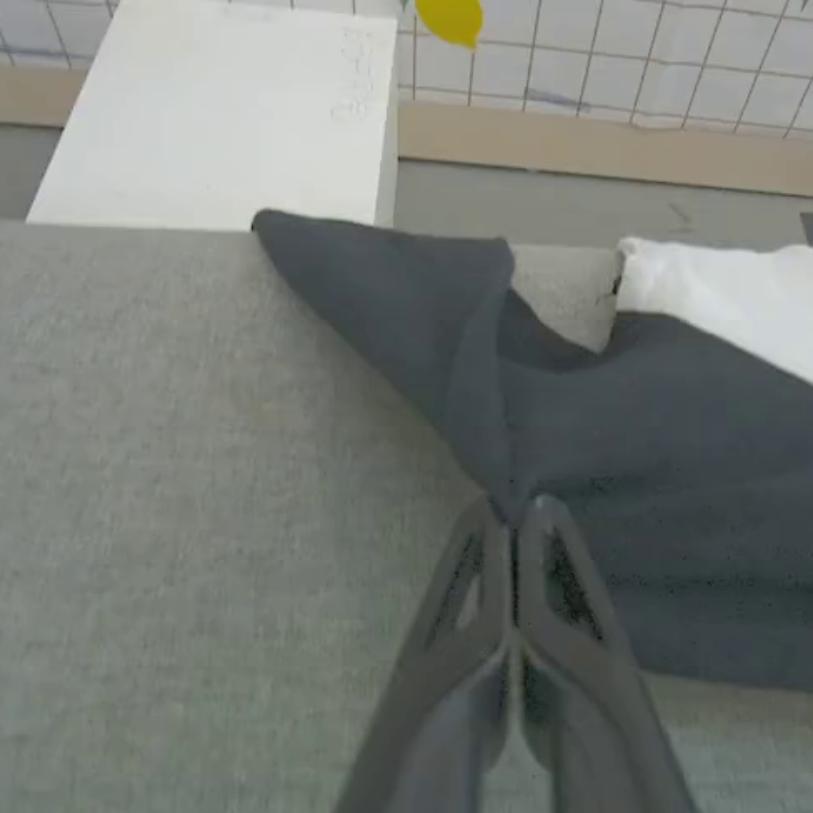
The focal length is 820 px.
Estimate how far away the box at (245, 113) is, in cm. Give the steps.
True size ≈ 22.4 cm
Edges: (74, 108), (397, 119)
Apparent size = sqrt((397 - 74)^2 + (119 - 108)^2) = 323 px
Distance = focal length * true size / apparent size = 820 * 22.4 / 323 = 56.9 cm
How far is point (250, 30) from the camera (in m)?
0.62
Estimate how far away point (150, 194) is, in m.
0.53
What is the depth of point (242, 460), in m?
0.20
